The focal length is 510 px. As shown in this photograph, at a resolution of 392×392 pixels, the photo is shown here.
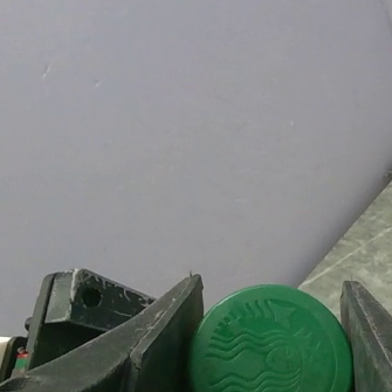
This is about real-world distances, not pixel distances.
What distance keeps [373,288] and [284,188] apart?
0.197 metres

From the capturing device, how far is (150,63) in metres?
0.617

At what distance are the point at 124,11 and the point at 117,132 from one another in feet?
0.436

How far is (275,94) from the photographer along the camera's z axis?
0.706m

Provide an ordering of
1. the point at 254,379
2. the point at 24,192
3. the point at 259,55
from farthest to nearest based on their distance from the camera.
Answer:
the point at 259,55 → the point at 24,192 → the point at 254,379

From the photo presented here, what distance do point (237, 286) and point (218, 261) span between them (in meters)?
0.055

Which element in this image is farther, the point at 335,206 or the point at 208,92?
the point at 335,206

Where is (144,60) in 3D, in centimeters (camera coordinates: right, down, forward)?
(-5.6, -15.5, 61.3)

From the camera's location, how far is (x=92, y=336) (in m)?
0.195

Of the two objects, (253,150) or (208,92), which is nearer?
(208,92)

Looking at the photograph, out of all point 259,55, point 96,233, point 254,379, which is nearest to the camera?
point 254,379

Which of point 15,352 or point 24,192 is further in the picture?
point 24,192

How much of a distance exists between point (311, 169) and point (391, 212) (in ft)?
0.484

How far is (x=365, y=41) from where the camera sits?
2.490 ft

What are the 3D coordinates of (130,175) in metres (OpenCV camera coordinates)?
(-0.075, -0.023, 0.636)

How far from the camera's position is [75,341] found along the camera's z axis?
19.4cm

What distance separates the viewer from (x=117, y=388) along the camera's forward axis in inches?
3.17

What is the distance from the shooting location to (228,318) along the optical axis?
116mm

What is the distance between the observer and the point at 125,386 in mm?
83

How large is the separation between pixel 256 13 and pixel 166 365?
2.054ft

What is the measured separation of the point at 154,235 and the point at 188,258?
0.063m

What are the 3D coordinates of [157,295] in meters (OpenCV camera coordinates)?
(-0.049, 0.132, 0.689)

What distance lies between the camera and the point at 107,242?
64.1 cm
